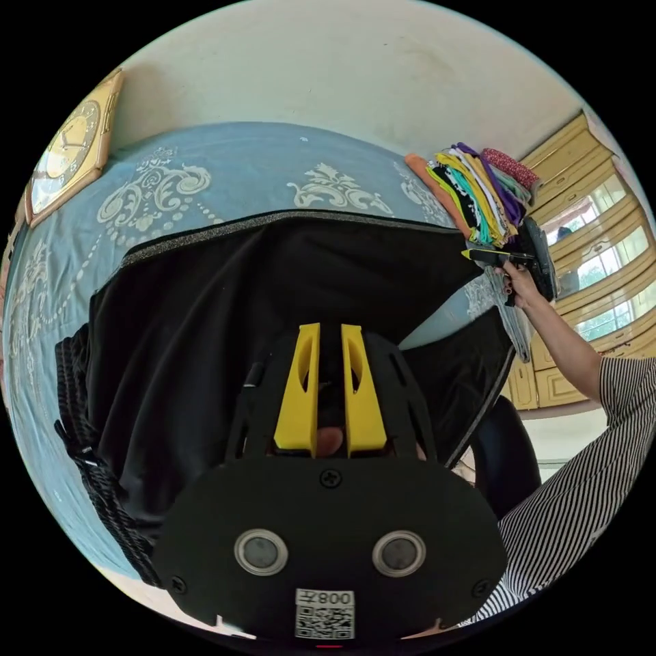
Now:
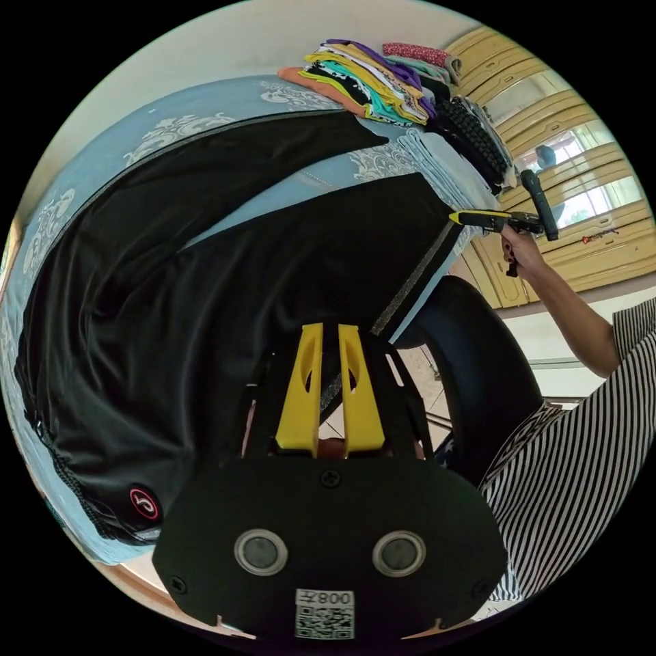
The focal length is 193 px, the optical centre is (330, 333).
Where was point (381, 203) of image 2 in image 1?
[479, 342]
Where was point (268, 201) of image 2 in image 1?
[429, 330]
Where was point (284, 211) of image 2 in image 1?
[438, 344]
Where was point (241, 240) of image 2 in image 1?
[418, 364]
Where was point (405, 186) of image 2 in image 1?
[489, 323]
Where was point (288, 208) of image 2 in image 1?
[440, 342]
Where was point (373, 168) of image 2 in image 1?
[475, 304]
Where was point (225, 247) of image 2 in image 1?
[410, 367]
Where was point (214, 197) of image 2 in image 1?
[401, 313]
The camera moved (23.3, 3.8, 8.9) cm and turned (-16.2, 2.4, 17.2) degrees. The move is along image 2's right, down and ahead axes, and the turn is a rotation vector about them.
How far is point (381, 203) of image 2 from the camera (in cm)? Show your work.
In image 1: (479, 342)
Lens distortion: too large to triangulate
Depth by eye ≈ 29.2 cm
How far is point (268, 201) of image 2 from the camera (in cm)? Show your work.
In image 1: (429, 330)
Lens distortion: too large to triangulate
Depth by eye ≈ 22.6 cm
